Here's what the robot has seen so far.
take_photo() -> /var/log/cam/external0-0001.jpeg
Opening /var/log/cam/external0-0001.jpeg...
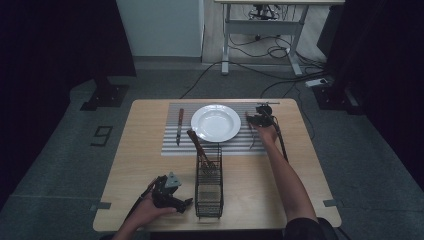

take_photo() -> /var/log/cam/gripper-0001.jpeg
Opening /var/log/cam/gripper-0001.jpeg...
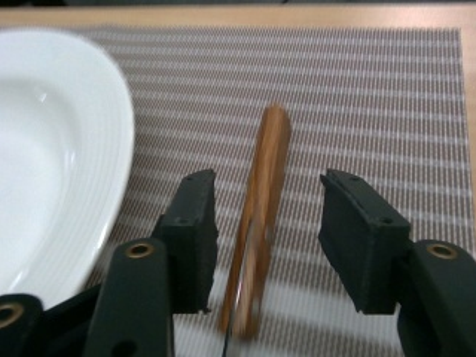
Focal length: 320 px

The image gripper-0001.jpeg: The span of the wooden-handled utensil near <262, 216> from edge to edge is 1.4 centimeters.
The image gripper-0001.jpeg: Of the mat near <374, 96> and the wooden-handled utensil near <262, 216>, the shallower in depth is the wooden-handled utensil.
